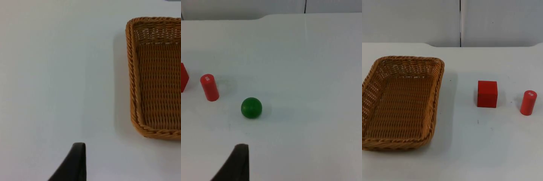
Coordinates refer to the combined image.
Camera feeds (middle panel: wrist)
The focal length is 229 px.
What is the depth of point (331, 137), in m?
0.439
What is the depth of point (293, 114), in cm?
48.0
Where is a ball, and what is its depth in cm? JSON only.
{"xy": [252, 107], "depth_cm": 45.4}
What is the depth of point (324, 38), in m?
0.645
